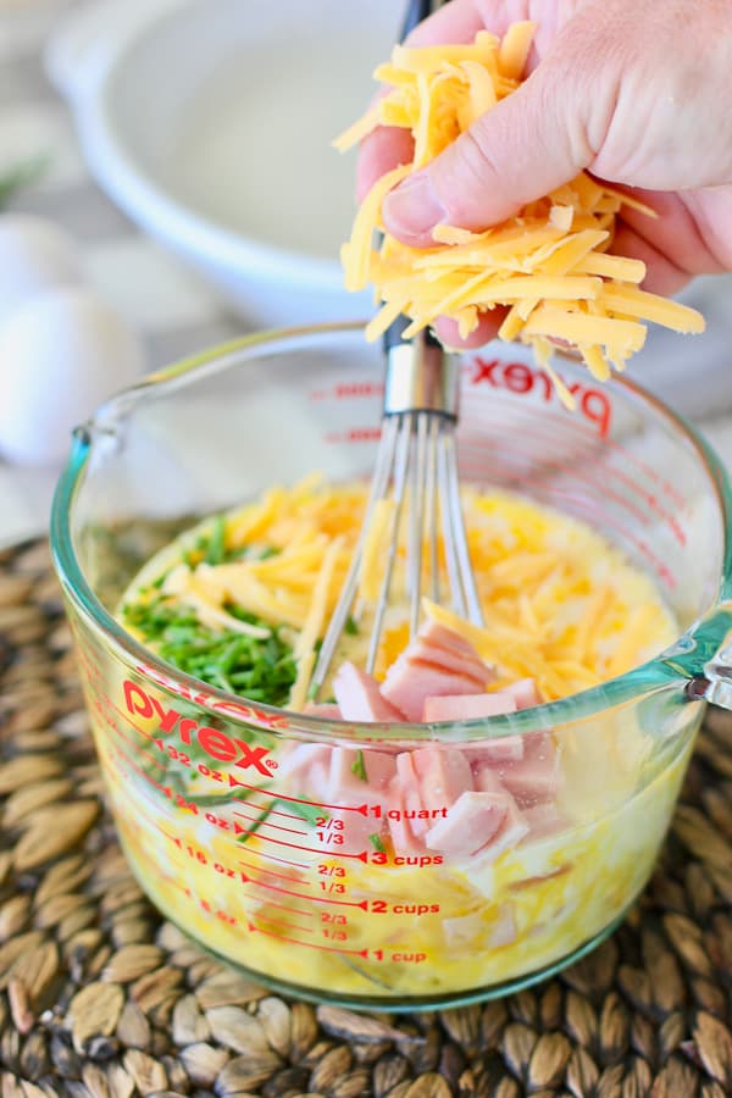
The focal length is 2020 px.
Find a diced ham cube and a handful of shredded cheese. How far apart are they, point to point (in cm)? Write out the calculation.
Diced ham cube: at (422, 685), depth ≈ 42.1 cm
Handful of shredded cheese: at (514, 249), depth ≈ 39.7 cm
Offset in the image plane ≈ 8.9 cm
Depth offset = 42.1 - 39.7 = 2.4 cm
Distance = sqrt(offset in the image plane^2 + depth offset^2) = sqrt(8.9^2 + 2.4^2) = 9.2 cm
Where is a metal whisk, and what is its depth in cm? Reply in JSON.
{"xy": [419, 486], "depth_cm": 46.1}
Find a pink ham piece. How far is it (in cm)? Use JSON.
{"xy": [433, 670], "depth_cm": 42.2}
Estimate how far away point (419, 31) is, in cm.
44.6
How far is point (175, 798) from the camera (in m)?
0.413
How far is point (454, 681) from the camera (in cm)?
42.2
